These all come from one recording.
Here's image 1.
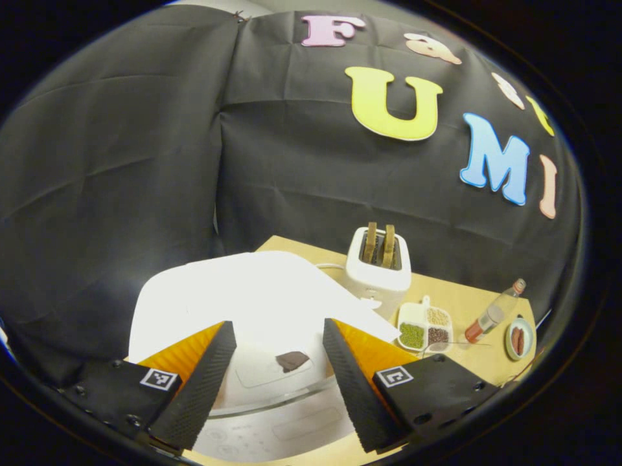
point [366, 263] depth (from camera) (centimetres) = 41.4
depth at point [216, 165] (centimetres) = 74.9
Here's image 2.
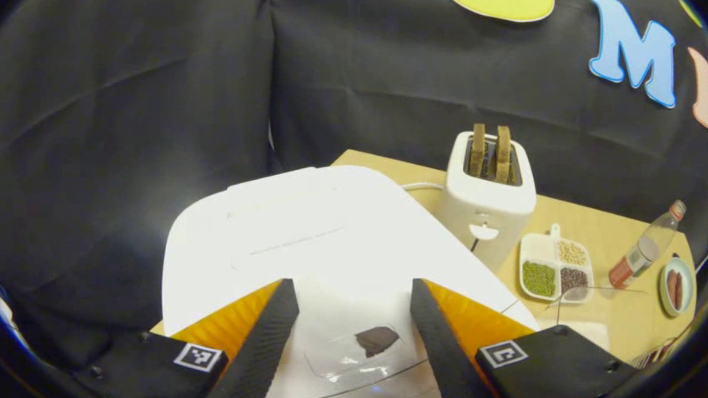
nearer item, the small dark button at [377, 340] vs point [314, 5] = small dark button at [377, 340]
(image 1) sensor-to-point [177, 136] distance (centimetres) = 54.8
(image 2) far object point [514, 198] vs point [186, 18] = point [186, 18]
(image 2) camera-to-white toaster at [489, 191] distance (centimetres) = 34.6
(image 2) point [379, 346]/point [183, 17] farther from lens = point [183, 17]
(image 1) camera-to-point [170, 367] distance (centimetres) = 6.4
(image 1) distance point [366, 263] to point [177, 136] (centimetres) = 75.4
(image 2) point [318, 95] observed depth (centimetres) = 75.5
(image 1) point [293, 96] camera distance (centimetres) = 60.8
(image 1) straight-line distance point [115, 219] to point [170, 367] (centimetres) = 68.6
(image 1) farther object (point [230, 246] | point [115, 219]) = point [230, 246]
